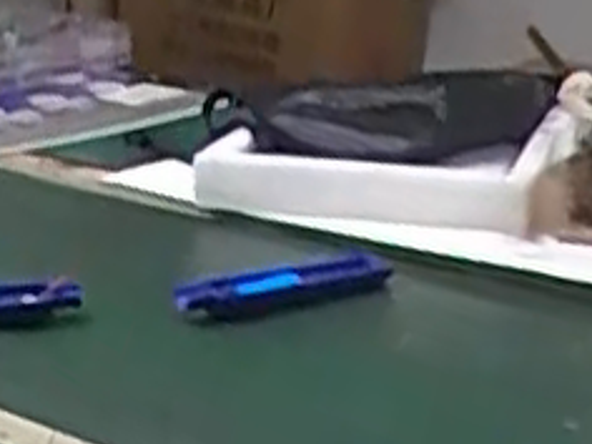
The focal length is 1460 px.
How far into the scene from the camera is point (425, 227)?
1.227 m

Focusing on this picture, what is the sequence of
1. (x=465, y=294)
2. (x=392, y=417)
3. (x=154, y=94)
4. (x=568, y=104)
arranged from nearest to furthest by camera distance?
(x=392, y=417)
(x=465, y=294)
(x=568, y=104)
(x=154, y=94)

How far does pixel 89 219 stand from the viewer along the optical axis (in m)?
1.407

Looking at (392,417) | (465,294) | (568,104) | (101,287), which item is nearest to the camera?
(392,417)

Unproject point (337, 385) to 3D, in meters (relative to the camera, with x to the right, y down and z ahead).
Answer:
(0.030, 0.117, 1.043)

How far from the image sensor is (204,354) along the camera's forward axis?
44.81 inches

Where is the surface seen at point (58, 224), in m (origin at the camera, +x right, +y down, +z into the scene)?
(-0.231, 0.002, 1.416)

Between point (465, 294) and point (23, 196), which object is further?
point (23, 196)

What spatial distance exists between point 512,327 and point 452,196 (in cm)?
17.1

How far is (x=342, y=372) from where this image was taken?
1054 mm

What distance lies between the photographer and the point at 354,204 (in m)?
1.272

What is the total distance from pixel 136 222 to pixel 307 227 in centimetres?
19.5

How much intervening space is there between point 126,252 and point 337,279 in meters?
0.226

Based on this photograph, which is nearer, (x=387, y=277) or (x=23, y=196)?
(x=387, y=277)

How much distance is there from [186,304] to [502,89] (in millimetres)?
671

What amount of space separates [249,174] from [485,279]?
0.268 m

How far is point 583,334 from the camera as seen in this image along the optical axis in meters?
1.100

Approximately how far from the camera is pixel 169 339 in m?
1.194

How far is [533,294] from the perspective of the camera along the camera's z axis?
113.7 centimetres

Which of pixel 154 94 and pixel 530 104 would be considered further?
pixel 154 94

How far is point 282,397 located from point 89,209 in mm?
436

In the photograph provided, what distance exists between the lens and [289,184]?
1318 millimetres

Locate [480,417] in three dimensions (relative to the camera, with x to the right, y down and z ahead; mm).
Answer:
(126, 134, 1000)
